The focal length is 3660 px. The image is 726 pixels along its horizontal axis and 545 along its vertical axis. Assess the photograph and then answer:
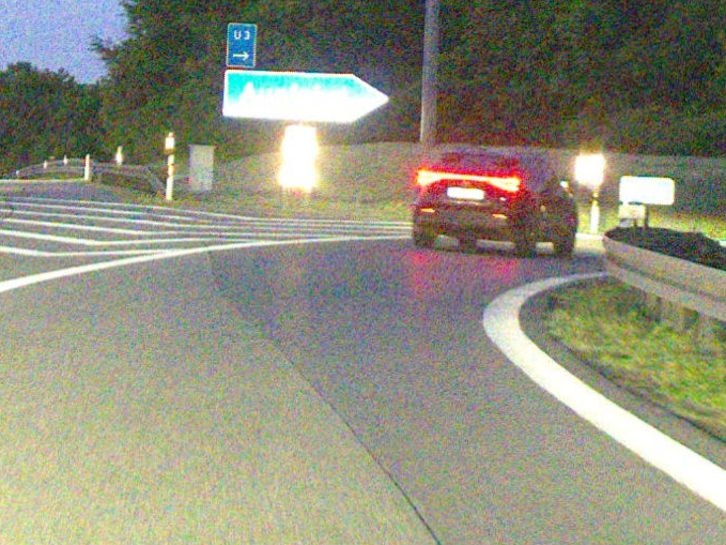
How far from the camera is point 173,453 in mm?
16682

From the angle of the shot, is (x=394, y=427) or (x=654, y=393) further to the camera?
(x=654, y=393)

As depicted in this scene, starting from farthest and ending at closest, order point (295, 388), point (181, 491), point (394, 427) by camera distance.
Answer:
point (295, 388), point (394, 427), point (181, 491)

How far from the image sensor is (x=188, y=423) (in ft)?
60.8

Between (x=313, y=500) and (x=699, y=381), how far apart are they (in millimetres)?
8941

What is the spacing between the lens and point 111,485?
50.1 ft

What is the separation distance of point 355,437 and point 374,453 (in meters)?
1.10

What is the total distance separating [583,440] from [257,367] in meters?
4.88

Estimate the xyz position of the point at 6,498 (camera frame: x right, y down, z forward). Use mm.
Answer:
(-1431, 899, 14686)

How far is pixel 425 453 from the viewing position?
17068mm

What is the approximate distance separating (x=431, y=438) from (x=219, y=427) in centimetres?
104

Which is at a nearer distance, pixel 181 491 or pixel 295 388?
pixel 181 491

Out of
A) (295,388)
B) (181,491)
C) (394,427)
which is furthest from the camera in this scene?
(295,388)

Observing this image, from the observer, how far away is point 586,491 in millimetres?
15463

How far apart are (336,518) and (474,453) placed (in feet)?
10.5

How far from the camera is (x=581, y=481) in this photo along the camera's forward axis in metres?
16.0

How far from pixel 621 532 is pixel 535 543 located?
1.68ft

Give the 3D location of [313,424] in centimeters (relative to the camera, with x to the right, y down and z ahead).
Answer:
(-25, 76, 1859)

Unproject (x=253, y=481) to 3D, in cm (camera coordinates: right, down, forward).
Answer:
(-46, 88, 1554)

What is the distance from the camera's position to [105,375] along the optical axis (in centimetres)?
2209

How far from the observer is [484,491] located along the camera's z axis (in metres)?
15.4

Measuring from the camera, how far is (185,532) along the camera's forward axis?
13.5 metres
